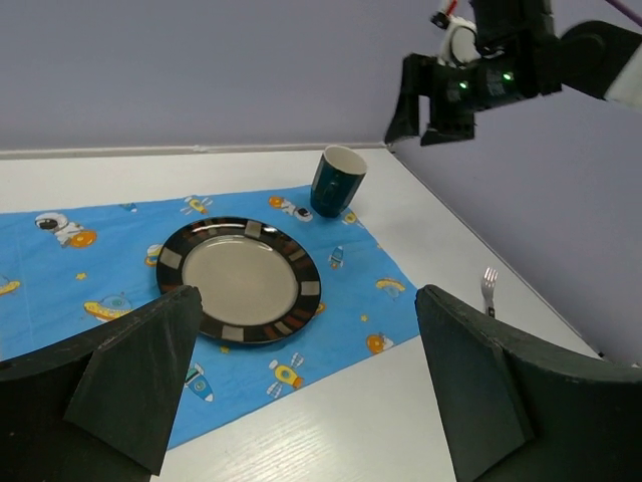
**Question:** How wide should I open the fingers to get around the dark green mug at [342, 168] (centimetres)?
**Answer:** Something like 7.3 cm.

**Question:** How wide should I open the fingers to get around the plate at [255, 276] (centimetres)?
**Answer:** Something like 22.1 cm.

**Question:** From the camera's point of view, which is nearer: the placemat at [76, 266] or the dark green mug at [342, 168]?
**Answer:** Closer: the placemat

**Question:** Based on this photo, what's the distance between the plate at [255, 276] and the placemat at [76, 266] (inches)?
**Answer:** About 8.8 in.

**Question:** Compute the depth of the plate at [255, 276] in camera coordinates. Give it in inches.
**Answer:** Depth: 22.0 in.

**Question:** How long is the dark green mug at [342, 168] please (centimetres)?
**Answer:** 12.9 cm, roughly.

